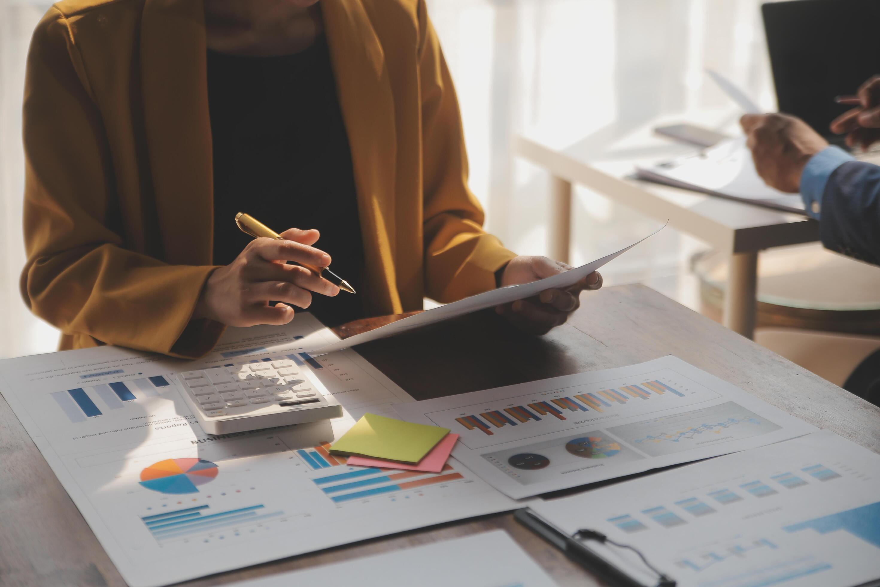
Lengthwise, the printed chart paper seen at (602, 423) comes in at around 30.6 centimetres.
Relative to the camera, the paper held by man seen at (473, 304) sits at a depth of 106.1 centimetres.
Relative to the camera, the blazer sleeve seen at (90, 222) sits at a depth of 120.3 centimetres.
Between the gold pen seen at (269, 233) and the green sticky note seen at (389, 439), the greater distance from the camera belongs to the gold pen.
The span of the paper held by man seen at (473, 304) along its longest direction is 30.9 centimetres.
